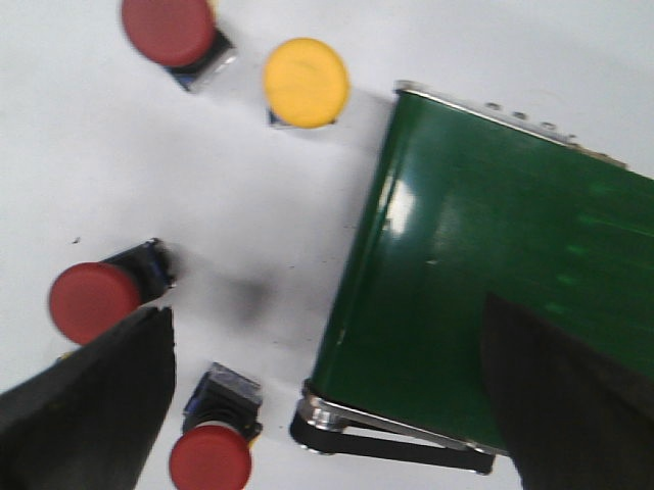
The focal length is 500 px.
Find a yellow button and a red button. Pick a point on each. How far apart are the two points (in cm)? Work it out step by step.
Yellow button: pixel (305, 74), depth: about 21.7 cm
Red button: pixel (94, 295), depth: about 22.1 cm
Difference across the image: about 13.3 cm
Depth difference = 22.1 - 21.7 = 0.4 cm
Distance = sqrt(difference across the image^2 + depth difference^2) = sqrt(13.3^2 + 0.4^2) = 13.3 cm
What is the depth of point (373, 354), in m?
0.24
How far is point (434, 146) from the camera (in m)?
0.23
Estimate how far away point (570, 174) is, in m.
0.23
